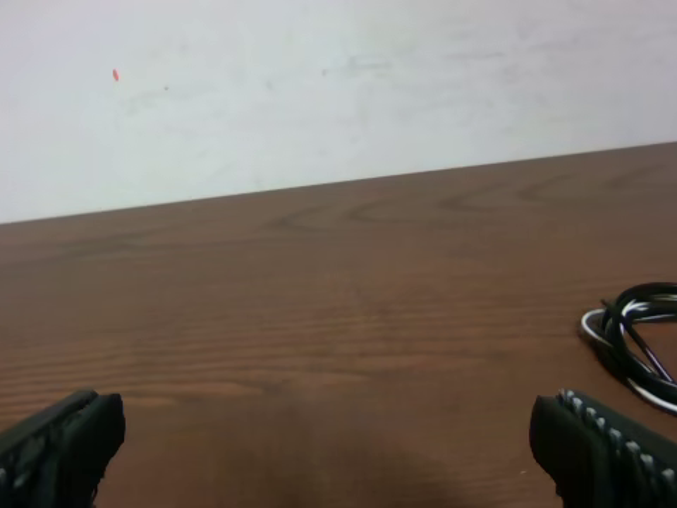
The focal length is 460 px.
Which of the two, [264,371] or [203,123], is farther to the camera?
[203,123]

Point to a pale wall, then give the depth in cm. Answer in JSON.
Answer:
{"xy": [298, 85], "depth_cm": 54.3}

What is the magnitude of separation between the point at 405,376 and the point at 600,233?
26.7 cm

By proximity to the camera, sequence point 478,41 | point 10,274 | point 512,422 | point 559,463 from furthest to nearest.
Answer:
point 478,41 > point 10,274 > point 512,422 > point 559,463

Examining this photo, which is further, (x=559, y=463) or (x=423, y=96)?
(x=423, y=96)

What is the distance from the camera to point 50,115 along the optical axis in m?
0.54

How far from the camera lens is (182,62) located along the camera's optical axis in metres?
0.52

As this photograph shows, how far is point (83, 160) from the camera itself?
0.57 m

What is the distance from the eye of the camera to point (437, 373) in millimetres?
319

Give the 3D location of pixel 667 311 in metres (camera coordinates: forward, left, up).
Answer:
(0.334, -0.239, -0.042)

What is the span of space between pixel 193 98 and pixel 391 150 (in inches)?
9.91

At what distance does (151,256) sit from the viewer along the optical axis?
1.620 feet

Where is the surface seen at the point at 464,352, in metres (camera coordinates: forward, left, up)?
(0.334, -0.091, -0.071)

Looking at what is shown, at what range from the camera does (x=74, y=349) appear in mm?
373

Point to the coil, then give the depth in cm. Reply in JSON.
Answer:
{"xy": [666, 294], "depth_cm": 33.7}

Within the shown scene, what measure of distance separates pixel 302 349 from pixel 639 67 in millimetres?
544

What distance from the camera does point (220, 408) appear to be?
0.31 m

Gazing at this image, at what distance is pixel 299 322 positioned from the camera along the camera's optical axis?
37.8 centimetres

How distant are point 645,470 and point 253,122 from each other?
554 millimetres
